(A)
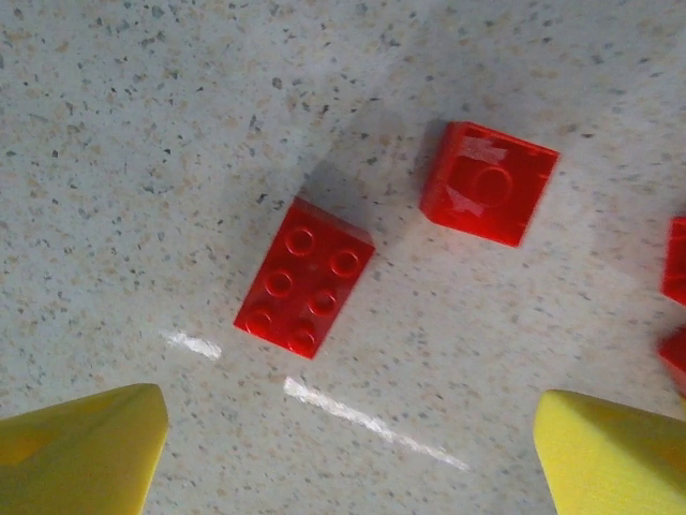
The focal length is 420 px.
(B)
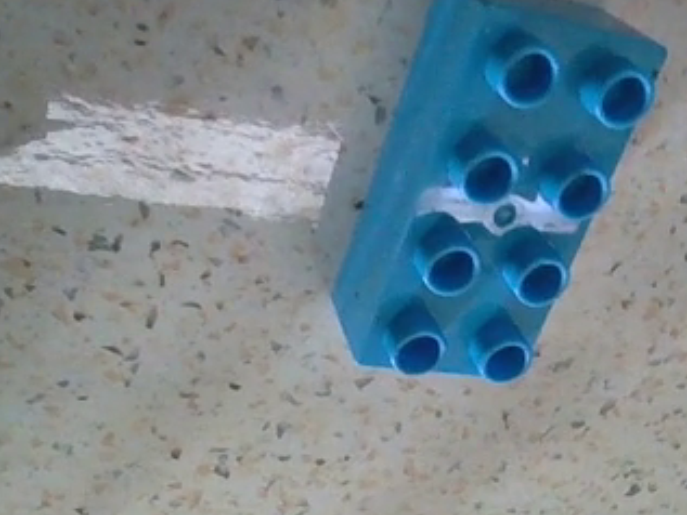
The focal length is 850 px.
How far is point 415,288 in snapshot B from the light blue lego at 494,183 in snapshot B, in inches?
0.9in
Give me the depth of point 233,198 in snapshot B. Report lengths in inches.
5.6in
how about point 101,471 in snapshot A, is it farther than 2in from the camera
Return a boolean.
true
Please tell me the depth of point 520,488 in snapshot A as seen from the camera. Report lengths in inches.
7.8in
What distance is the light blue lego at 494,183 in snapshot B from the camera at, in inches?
4.9in
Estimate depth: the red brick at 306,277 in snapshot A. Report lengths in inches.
5.4in
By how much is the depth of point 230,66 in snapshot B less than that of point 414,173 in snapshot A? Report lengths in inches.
0.8in
